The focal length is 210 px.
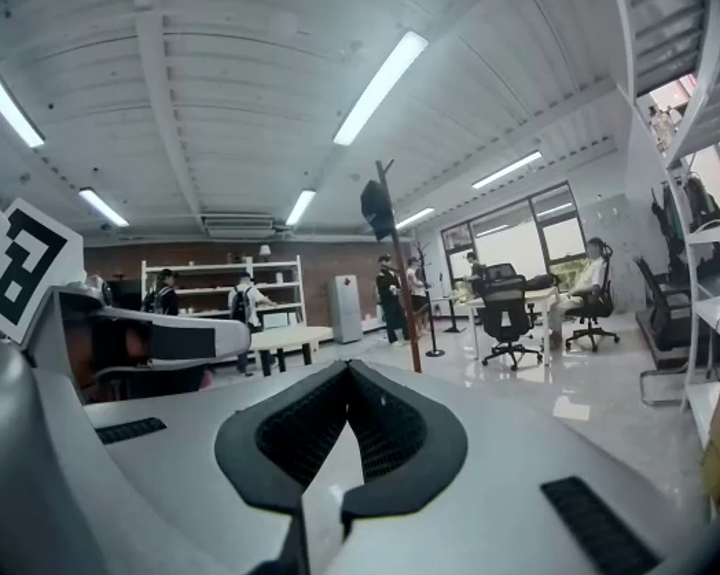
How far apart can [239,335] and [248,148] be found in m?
2.561

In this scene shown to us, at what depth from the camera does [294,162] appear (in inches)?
88.21

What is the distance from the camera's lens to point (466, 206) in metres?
4.242

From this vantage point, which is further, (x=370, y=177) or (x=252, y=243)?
(x=252, y=243)

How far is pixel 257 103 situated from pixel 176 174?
1.246m

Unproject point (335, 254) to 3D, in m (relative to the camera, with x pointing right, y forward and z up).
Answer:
(-0.579, 4.923, 0.796)

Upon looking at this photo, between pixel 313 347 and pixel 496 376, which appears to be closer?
pixel 496 376

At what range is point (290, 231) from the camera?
156.73 inches

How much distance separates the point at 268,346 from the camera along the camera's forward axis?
138.8 cm

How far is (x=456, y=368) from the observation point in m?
2.257

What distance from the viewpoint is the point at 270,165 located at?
2.186 meters

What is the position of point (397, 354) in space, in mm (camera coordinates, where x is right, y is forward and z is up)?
(586, 3163, -1049)

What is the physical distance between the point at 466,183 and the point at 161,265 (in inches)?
230.46

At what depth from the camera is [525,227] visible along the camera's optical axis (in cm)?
342.9

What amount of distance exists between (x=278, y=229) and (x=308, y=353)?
9.395 feet

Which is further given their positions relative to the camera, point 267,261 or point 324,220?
point 324,220

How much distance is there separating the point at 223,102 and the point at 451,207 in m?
4.690

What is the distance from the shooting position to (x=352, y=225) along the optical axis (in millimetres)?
4939

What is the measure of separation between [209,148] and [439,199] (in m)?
4.014

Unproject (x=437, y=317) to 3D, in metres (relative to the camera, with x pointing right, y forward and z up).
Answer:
(2.001, 5.218, -0.800)

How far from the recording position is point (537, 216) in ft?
10.428

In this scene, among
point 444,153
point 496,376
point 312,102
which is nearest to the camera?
point 312,102

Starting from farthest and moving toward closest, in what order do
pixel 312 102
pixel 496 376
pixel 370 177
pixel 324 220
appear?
pixel 324 220 → pixel 370 177 → pixel 496 376 → pixel 312 102
